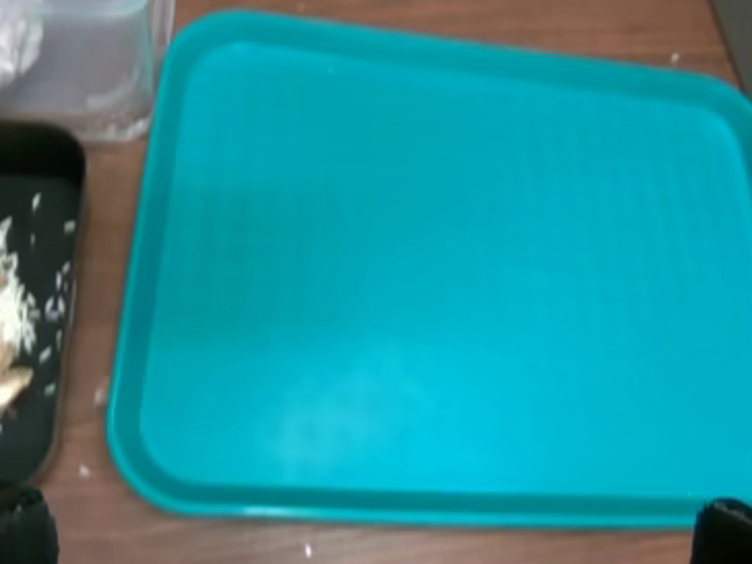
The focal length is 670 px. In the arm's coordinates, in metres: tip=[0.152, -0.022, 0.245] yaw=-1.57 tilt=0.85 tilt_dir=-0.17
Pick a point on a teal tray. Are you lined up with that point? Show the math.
Teal tray: pixel (472, 329)
Spot straight below the gripper: (274, 542)
Offset right in the image: about 0.105 m
Offset up in the image: about 0.116 m
Image right, in the arm's axes = (cos(yaw), sin(yaw)) = (cos(-1.57), sin(-1.57)) = (0.001, -1.000)
Image up, in the arm's axes = (-sin(yaw), cos(yaw)) = (1.000, 0.001)
Move = offset right * image right + offset up * image up = 0.105 * (0.001, -1.000) + 0.116 * (1.000, 0.001) = (0.116, -0.105) m
New position = tip + move = (0.152, -0.022) + (0.116, -0.105) = (0.268, -0.127) m
Length of the move = sqrt(0.116^2 + (-0.105)^2) = 0.156 m
Lined up (within 0.02 m)? 0.156 >= 0.02, so no
